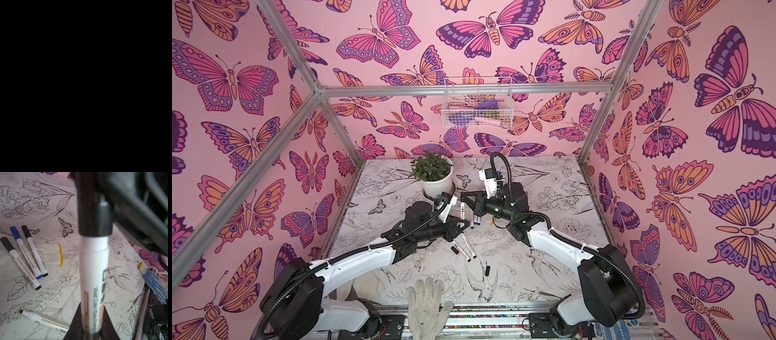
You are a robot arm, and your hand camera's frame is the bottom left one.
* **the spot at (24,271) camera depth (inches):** 9
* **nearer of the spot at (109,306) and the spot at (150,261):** spot at (109,306)
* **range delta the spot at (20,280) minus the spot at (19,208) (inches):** -3
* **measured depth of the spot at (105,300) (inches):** 12
